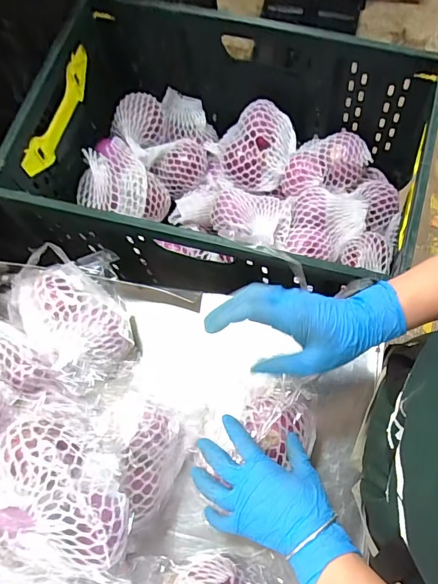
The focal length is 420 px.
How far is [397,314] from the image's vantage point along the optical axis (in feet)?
1.24

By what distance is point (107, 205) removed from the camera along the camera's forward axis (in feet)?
2.74

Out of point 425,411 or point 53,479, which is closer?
point 425,411

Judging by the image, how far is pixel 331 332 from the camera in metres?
0.38

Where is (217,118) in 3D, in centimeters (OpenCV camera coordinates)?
(0.7, -32.0, 91.7)

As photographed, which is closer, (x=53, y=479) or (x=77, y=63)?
(x=53, y=479)

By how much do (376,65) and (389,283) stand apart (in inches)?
17.28

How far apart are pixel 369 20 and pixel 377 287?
150.5 cm

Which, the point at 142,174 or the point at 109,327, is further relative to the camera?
the point at 142,174

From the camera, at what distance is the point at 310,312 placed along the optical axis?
1.253 ft

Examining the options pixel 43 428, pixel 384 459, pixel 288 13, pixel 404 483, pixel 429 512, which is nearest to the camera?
pixel 429 512

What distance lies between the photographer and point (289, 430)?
451 millimetres

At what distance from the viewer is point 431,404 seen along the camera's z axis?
23.9 centimetres

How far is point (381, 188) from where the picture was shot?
773 millimetres

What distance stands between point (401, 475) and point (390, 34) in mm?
1719

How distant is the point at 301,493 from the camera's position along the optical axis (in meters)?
0.37

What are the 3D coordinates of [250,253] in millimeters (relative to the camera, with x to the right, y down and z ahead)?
(45, -44, 581)

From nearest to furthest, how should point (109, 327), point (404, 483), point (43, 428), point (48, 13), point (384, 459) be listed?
point (404, 483), point (384, 459), point (43, 428), point (109, 327), point (48, 13)

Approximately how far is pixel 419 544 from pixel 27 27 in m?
0.93

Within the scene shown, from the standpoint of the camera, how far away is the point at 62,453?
42.8 cm

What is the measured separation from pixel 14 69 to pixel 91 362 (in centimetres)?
65.5

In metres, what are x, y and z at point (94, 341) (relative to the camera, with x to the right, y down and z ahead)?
(-0.148, 0.066, 0.536)

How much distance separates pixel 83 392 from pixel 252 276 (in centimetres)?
28.6
